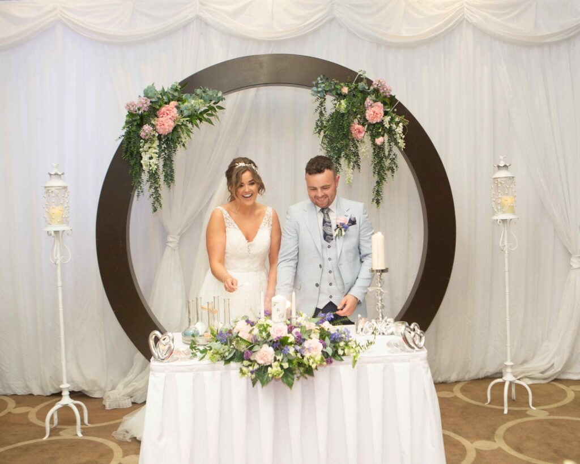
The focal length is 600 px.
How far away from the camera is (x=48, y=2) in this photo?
14.4 feet

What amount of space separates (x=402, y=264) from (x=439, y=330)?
0.59 m

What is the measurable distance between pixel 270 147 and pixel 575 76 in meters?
2.41

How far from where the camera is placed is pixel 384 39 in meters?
4.48

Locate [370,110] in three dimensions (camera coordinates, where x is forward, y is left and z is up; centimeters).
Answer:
(392, -53, 79)

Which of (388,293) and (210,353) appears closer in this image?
(210,353)

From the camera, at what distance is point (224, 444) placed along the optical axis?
2551 mm

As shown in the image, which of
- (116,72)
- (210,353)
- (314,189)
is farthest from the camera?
(116,72)

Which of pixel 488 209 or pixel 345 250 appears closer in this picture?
pixel 345 250

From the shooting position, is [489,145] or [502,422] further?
[489,145]

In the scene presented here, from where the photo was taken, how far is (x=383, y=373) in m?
2.59

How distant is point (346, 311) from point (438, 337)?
169 cm

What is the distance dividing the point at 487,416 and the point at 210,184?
250cm

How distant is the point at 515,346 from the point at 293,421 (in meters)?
2.80

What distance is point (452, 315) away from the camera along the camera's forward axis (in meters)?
4.66

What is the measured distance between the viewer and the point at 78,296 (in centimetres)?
452

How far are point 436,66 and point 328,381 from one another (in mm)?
2913

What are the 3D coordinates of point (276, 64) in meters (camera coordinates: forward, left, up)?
(4.05, 0.09, 1.12)

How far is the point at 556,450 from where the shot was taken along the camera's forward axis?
11.0ft

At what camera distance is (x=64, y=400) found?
390cm

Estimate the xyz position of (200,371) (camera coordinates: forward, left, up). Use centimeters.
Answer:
(254, 38, -59)

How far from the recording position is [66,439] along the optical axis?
12.2 ft

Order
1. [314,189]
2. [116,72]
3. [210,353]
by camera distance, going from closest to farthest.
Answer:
[210,353] < [314,189] < [116,72]
